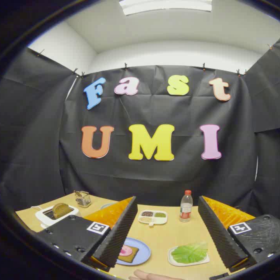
**Question:** How far from the camera would you say the white divided dish at (x=153, y=218) is, in cm?
**Answer:** 57.3cm

**Question:** Let me know the depth of point (x=210, y=223). In cm, please.
**Answer:** 7.7cm

**Question:** Need depth of point (x=70, y=151) from the camera. In cm, please.
**Answer:** 103.6cm

**Question:** For this image, determine the depth of point (x=175, y=66). In cm, please.
**Answer:** 98.1cm

